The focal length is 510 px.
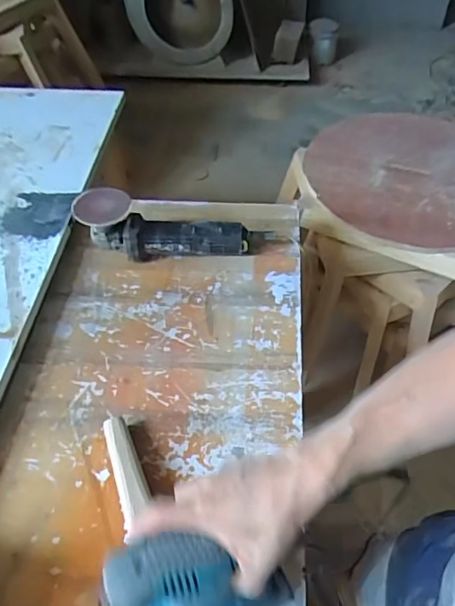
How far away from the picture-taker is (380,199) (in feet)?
3.678

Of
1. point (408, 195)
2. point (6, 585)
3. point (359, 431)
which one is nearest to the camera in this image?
point (359, 431)

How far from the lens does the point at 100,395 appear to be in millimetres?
760

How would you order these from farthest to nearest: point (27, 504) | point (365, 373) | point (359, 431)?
1. point (365, 373)
2. point (27, 504)
3. point (359, 431)

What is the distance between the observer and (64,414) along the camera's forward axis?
0.740m

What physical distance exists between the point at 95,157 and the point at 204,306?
19.29 inches

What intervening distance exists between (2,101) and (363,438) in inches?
47.99

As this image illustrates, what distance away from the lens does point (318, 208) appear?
116.0 cm

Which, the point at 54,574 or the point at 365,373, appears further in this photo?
the point at 365,373

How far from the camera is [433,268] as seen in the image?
3.543 feet

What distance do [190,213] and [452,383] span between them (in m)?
0.724

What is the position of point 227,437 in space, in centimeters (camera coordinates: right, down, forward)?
(0.0, 19.0, 70.5)

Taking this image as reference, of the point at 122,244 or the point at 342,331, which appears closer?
the point at 122,244

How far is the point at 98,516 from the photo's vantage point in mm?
639

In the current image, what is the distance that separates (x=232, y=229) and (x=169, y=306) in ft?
0.581

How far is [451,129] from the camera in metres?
1.302

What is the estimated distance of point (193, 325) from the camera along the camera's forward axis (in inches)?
33.18

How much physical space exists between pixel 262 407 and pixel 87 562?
0.303 meters

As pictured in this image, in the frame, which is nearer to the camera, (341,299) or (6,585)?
(6,585)

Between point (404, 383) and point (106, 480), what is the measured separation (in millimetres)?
440

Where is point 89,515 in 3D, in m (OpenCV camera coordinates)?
(-0.175, 0.271, 0.640)

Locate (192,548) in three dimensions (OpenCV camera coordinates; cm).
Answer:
(-2.9, 20.3, 40.9)

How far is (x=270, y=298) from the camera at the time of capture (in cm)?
87.9
